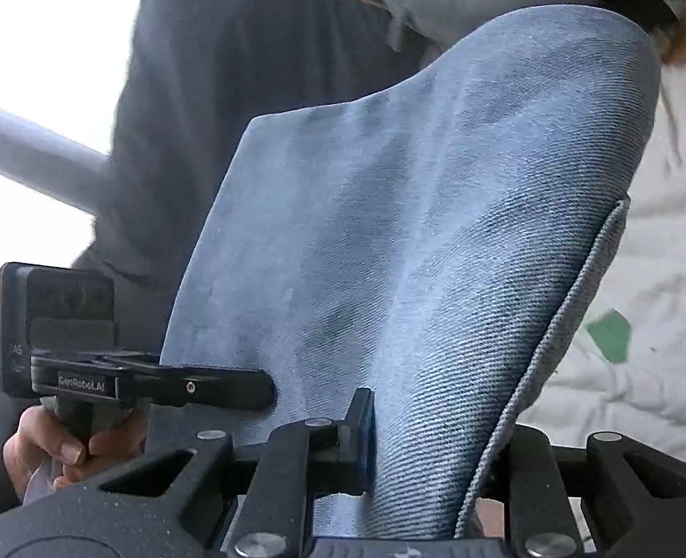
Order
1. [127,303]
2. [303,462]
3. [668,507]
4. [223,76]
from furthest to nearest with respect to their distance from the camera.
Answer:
[127,303]
[223,76]
[303,462]
[668,507]

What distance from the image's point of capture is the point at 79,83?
28.18 inches

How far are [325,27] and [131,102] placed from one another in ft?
1.012

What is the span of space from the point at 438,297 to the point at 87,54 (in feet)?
2.729

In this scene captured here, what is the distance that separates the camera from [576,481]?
0.263 ft

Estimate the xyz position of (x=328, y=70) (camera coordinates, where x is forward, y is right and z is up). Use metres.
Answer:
(0.625, -0.026, 0.275)

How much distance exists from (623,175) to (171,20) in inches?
26.48

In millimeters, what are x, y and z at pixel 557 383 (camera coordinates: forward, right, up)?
(450, 208, -103)

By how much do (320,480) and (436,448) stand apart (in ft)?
0.079

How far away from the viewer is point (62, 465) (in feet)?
0.847

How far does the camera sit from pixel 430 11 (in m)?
0.528

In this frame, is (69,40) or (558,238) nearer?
(558,238)

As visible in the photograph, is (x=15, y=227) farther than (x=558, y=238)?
Yes

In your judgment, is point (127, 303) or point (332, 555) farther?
point (127, 303)

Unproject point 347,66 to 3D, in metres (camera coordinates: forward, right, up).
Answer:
(0.620, -0.001, 0.280)

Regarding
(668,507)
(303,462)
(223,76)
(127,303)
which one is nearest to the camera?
(668,507)

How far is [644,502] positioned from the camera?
58mm

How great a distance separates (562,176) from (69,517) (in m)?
0.112

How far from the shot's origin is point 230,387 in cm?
18.9

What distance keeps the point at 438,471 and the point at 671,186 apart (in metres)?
0.443

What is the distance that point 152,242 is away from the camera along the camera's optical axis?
2.350 ft

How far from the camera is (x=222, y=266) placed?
22.8 centimetres

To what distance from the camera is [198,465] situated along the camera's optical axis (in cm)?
8.1
